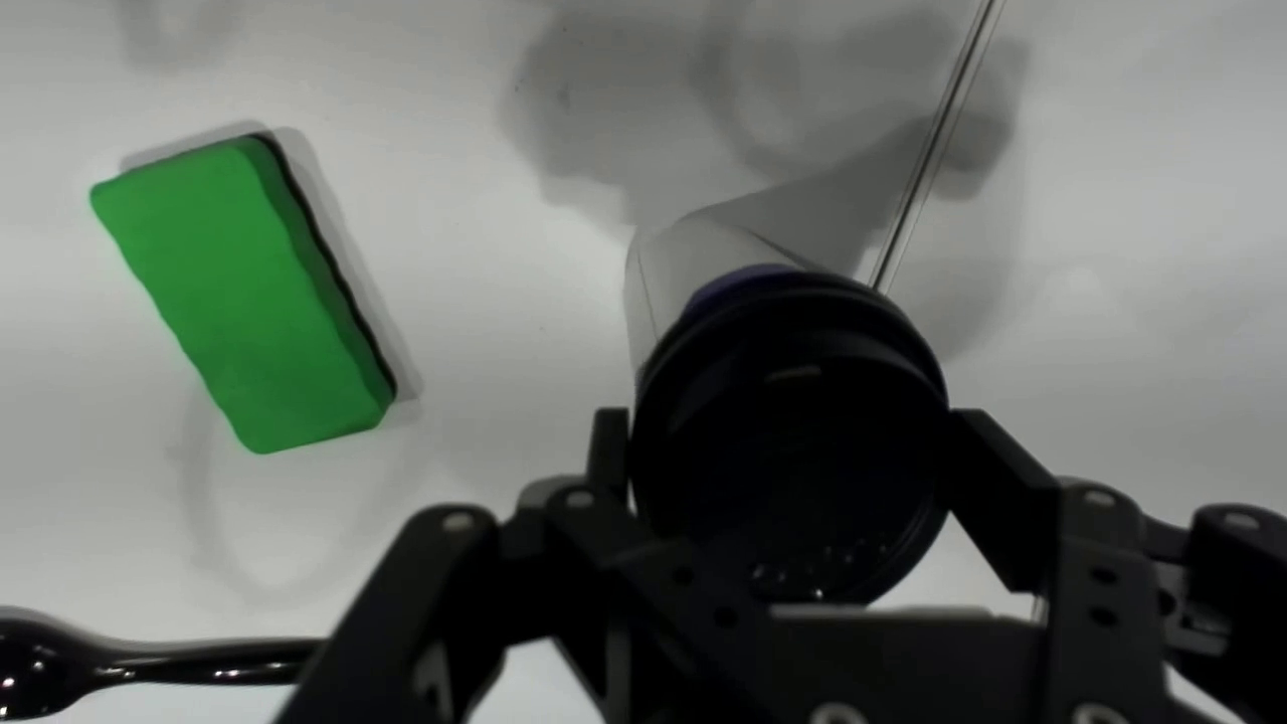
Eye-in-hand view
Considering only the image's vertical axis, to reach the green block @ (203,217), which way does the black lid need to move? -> Up
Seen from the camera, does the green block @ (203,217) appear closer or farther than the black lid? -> Farther
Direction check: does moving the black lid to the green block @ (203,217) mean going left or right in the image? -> Left
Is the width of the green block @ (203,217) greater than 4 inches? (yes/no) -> No
